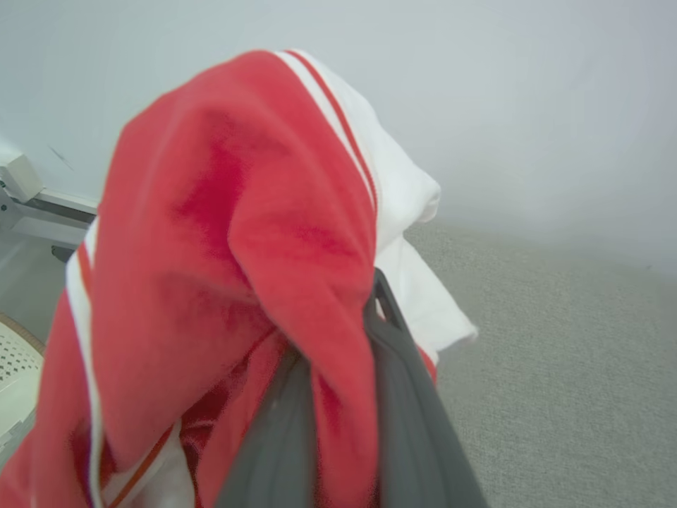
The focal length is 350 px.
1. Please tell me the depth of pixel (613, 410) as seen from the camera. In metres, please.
Roughly 0.241 metres from the viewpoint.
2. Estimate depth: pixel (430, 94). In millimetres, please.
399 millimetres from the camera.
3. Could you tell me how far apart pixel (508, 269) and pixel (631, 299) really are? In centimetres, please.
It's about 13.7 centimetres.
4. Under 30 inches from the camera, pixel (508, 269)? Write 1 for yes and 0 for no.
1
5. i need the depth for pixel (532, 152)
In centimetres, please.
The camera is 41.1 centimetres from pixel (532, 152).
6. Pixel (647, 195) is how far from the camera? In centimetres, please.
Roughly 40.8 centimetres from the viewpoint.
